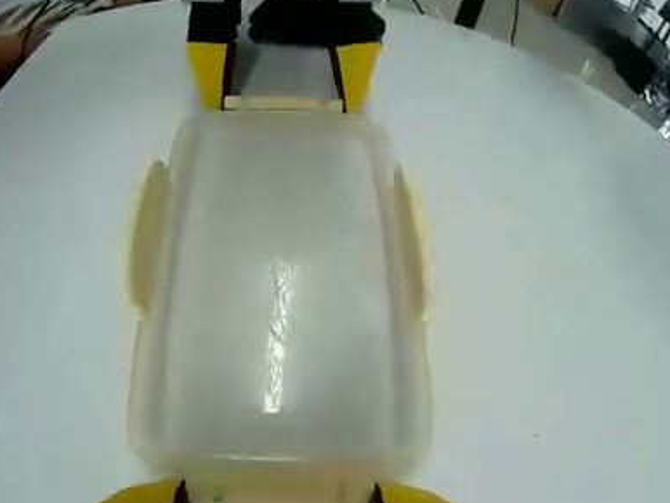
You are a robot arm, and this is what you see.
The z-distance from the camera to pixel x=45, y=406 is 0.105 metres.
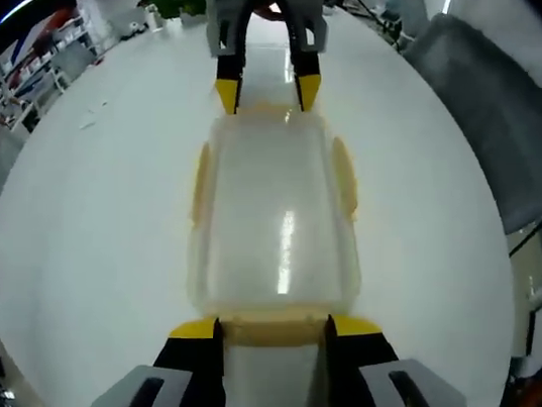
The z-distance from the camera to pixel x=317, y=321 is 0.102 metres.
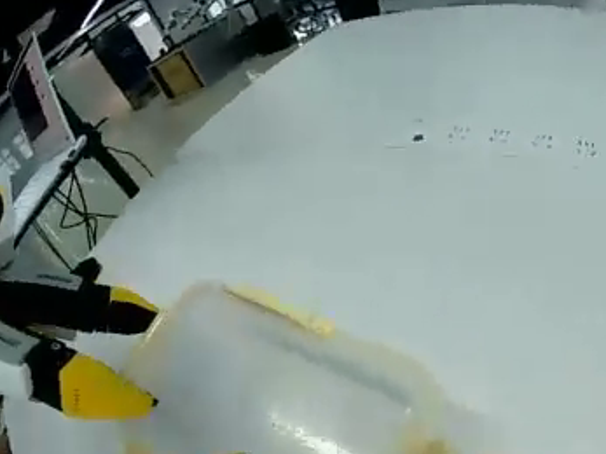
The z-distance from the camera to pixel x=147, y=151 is 3.419 metres.
